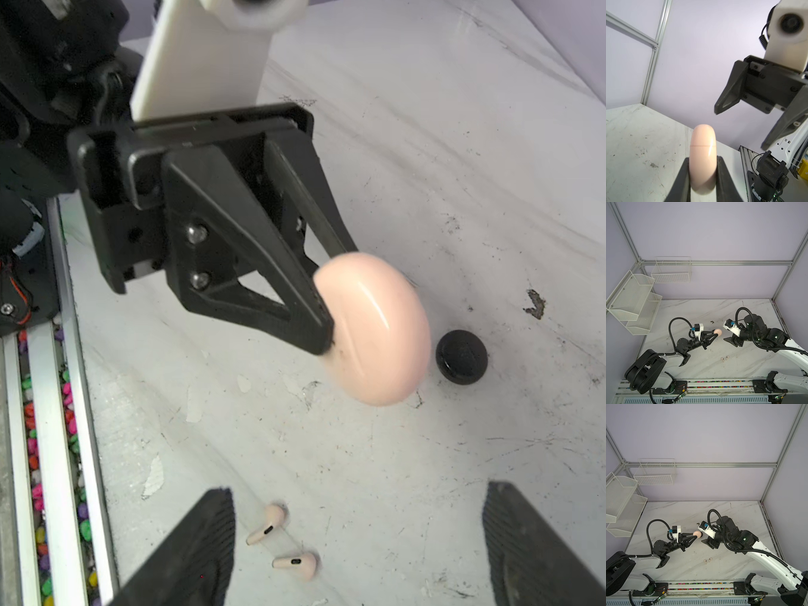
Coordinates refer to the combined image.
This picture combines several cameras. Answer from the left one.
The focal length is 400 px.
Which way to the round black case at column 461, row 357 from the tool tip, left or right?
right
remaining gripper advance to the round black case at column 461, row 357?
about 0.243 metres
